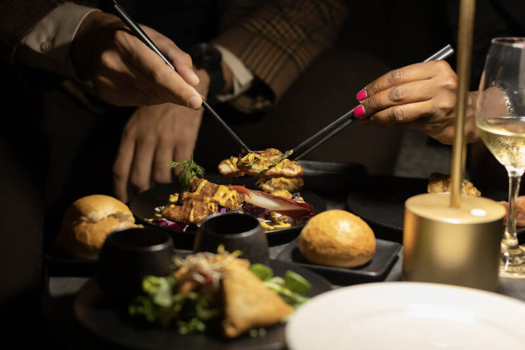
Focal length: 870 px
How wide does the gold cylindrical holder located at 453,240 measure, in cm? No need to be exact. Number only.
8
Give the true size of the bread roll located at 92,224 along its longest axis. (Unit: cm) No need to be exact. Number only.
7
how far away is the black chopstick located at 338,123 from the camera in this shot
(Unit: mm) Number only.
996
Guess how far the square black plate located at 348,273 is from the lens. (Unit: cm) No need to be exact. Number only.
79
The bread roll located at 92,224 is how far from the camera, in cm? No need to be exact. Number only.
81
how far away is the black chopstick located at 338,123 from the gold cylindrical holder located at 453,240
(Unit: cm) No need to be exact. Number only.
30
